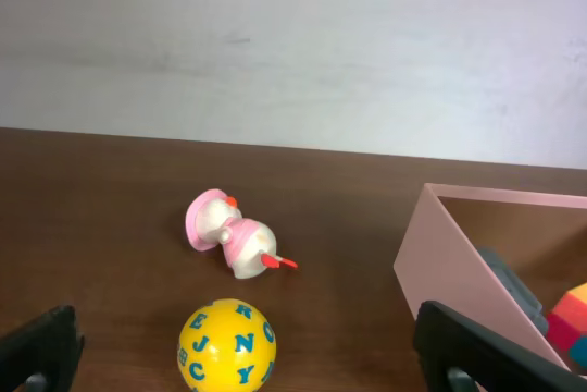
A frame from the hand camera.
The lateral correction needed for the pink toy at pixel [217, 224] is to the left.
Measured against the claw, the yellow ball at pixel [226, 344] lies left.
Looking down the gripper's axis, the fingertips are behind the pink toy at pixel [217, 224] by 23.1 cm.
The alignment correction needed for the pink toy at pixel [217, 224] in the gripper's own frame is 3.3 cm to the left and 10.6 cm down.
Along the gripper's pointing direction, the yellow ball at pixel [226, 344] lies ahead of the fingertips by 8.8 cm.
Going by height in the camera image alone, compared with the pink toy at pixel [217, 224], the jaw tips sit lower.
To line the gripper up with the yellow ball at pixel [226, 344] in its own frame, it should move 1.5 cm to the left and 11.0 cm down.
